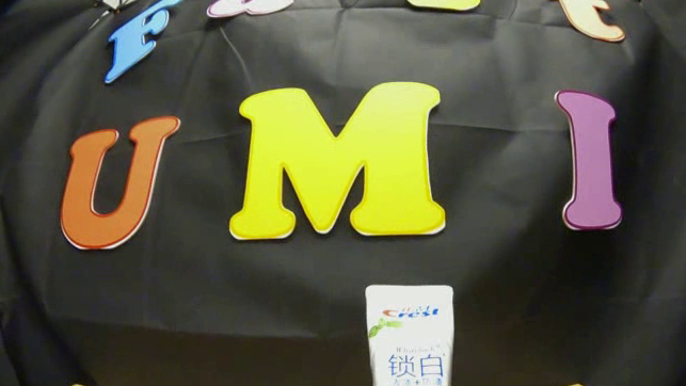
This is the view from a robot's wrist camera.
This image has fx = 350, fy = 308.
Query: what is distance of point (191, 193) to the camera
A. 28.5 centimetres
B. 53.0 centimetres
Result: B
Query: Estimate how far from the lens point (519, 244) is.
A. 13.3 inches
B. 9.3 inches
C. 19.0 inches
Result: C
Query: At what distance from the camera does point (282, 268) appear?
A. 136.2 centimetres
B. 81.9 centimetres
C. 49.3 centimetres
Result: C
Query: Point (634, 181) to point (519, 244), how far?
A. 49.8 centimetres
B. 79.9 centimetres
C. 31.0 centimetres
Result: C
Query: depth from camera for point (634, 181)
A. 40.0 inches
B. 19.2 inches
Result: B
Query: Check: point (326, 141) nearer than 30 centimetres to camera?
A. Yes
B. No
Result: B
